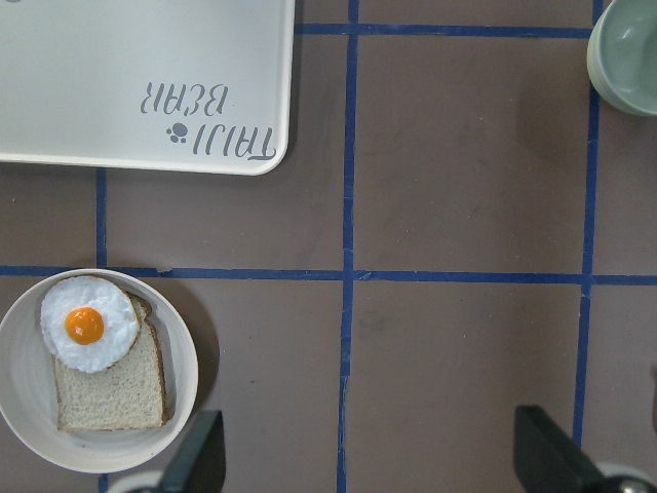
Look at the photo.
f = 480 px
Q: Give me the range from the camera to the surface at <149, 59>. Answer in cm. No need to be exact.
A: 46 centimeters
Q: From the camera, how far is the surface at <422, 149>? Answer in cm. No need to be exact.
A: 46 centimeters
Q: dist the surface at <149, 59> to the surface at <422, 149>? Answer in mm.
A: 277 millimeters
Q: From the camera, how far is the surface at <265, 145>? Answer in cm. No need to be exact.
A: 46 centimeters
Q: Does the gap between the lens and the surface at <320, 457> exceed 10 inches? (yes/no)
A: yes
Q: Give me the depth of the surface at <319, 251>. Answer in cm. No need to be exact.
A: 47 centimeters
